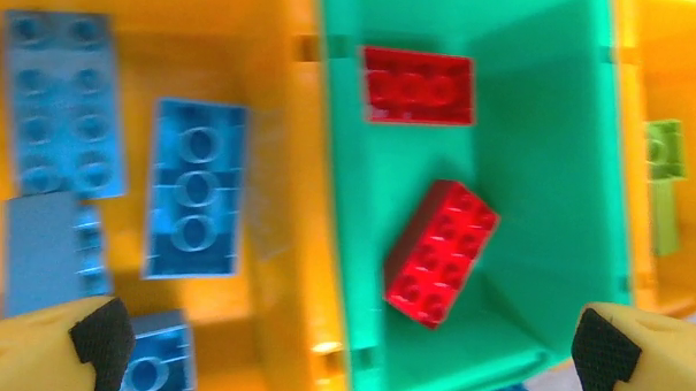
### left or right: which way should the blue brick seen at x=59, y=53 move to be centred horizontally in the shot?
right

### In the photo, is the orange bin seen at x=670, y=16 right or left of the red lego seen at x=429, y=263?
right

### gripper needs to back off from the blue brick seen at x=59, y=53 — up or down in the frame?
down

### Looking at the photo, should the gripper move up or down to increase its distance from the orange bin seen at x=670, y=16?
down

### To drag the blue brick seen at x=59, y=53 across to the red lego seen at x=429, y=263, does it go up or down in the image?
down

